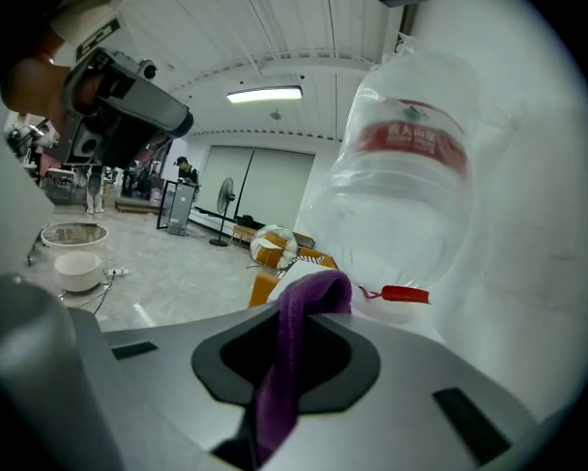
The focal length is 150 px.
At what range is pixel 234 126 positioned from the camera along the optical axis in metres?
3.243

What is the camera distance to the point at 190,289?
125.9 cm

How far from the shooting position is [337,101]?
1.724 metres

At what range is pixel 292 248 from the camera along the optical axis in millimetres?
2694

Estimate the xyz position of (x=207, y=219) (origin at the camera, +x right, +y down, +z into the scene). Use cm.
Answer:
(-261.6, -49.3, 400.5)

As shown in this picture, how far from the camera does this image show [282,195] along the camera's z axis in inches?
138.33

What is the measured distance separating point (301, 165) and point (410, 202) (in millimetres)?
3637

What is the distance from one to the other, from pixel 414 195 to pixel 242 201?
4.114 m

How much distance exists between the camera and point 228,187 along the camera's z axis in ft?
9.299

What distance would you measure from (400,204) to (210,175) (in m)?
5.255

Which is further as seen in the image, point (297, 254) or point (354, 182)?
point (297, 254)

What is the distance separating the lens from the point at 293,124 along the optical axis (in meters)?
2.721

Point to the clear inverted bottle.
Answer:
(398, 212)

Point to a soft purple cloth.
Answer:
[283,367]

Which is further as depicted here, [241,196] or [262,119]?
[241,196]

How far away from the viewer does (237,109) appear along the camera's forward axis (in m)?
2.471

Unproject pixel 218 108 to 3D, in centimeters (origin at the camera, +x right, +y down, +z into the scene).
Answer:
(-174.2, -291.3, 246.7)

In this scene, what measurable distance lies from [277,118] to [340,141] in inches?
63.34

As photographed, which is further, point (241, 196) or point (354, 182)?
point (241, 196)
